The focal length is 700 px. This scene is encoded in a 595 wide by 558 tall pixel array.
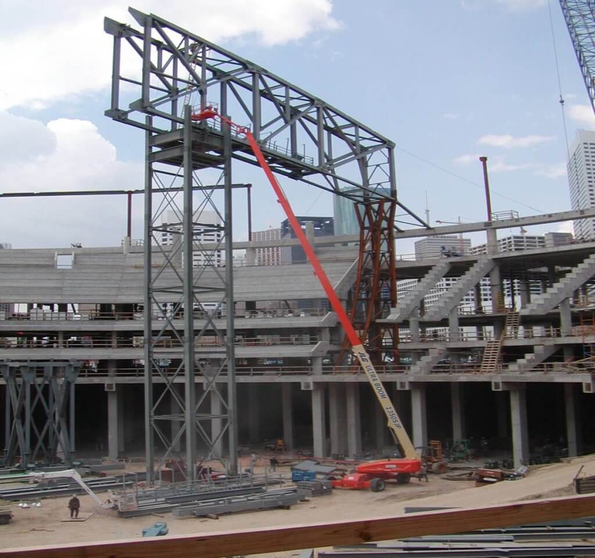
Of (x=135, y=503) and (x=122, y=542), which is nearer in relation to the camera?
(x=122, y=542)

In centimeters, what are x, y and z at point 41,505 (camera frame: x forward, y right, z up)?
(2967, -1085, -960)

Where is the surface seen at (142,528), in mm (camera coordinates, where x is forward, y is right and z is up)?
(24156, -5346, -8616)

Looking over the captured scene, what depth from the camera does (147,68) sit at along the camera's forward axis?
30609mm

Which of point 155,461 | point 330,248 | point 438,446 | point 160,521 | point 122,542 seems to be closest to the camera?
point 122,542

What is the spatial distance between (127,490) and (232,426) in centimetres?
554

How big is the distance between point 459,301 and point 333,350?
358 inches

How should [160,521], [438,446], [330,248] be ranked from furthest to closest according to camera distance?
[330,248] > [438,446] > [160,521]

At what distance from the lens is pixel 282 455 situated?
45.6 m

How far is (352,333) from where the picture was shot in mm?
32031

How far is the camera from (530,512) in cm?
376

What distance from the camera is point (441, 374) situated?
3916 cm

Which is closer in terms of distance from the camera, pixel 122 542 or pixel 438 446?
pixel 122 542

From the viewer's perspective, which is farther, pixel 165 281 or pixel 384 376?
pixel 165 281

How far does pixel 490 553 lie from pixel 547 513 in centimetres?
757

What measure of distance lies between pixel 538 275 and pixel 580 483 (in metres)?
39.3

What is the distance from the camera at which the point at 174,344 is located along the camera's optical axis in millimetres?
53781

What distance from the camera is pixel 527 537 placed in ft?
37.4

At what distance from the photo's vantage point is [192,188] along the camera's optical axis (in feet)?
104

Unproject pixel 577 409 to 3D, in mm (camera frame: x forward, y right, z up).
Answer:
(38594, 15465, -7196)

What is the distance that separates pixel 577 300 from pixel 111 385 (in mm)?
34600

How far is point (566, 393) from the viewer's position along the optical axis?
36.8 metres

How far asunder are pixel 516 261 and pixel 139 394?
31620 millimetres
